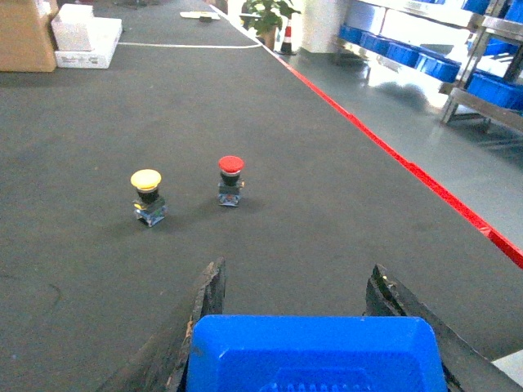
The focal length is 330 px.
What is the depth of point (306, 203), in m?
0.579
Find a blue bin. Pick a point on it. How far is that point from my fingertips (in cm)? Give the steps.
Where the fingertips would meet: pixel (298, 279), depth ≈ 10.0 cm
Blue bin: pixel (240, 353), depth ≈ 5.8 cm
Ahead = object depth - fingertip depth = 5.8 - 10.0 = -4.2 cm
Right of the fingertips ≈ -1.4 cm
Down from the fingertips ≈ 0.4 cm
Straight-line distance = √(ahead² + right² + down²) = √((-4.2)² + (-1.4)² + 0.4²) = 4.4 cm
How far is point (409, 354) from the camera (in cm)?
6.8
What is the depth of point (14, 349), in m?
0.334
